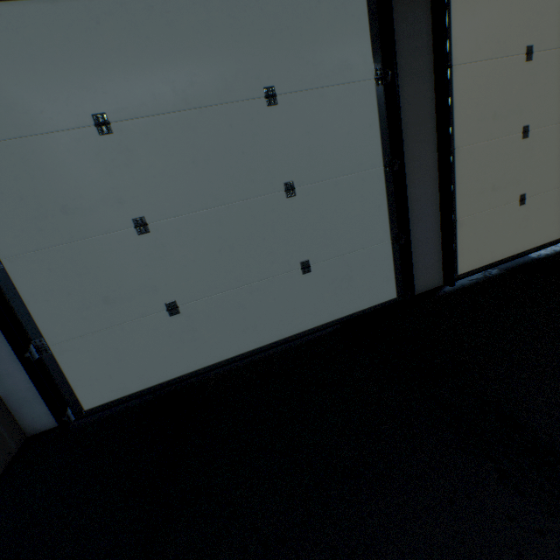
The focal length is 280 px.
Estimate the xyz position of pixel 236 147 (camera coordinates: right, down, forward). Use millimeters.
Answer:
(-249, -762, 1610)

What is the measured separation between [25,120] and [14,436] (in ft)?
5.58

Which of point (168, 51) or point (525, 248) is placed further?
point (525, 248)

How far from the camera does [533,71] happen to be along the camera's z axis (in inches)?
81.0

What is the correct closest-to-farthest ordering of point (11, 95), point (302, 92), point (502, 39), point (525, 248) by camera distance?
1. point (11, 95)
2. point (302, 92)
3. point (502, 39)
4. point (525, 248)

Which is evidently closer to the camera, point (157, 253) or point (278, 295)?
point (157, 253)

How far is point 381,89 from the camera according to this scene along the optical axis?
5.81ft

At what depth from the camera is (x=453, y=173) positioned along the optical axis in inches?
81.7

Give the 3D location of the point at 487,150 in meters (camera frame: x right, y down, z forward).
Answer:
(1.57, -0.97, 2.12)

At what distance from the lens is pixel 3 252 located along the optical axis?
1.42 metres

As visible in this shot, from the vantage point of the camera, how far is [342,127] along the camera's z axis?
1.76 m

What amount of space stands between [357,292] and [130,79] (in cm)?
185

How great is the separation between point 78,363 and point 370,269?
6.52ft

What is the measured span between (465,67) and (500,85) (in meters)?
0.35

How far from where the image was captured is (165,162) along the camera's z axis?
60.1 inches

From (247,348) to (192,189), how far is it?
3.56 ft

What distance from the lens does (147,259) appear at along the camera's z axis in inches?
63.7

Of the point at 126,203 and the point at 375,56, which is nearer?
the point at 126,203

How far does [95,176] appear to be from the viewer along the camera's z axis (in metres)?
1.45

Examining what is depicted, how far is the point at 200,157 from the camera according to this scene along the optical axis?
61.8 inches

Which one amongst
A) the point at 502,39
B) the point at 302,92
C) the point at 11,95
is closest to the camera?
the point at 11,95

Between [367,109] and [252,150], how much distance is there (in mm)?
794

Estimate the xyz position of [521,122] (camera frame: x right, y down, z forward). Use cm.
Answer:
(184, -120, 214)
